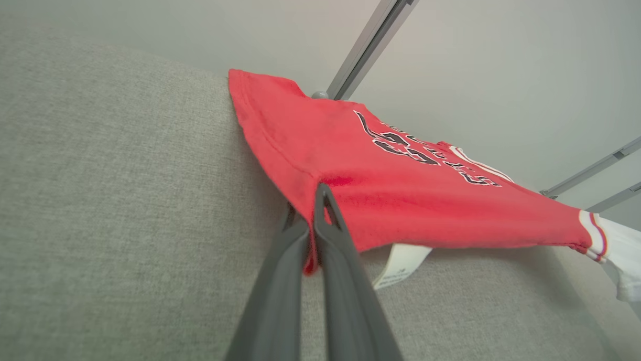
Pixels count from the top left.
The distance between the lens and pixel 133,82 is 18.9 cm.
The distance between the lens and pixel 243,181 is 17.2 cm.
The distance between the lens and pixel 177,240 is 13.1 cm.
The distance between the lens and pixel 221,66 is 50.8 cm.
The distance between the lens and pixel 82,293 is 10.1 cm.
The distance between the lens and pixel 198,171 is 16.1 cm.
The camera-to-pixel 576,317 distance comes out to 26.3 cm.
